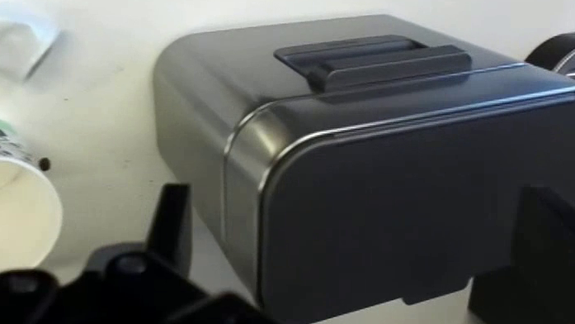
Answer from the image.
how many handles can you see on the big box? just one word one
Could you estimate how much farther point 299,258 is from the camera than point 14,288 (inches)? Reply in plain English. 8.5 inches behind.
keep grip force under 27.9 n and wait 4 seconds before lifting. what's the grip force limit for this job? 27.9 n
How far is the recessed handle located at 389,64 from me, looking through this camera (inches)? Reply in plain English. That's 14.4 inches.
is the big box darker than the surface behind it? yes, the box is darker than the pale surface.
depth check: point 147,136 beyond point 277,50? Yep.
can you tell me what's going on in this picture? a big dark grey box with rounded edges and a black handle sits on a pale surface. there's part of a white cup at the left and a round black and silver thing at the right edge. black gripper parts show along the bottom and at the lower right.
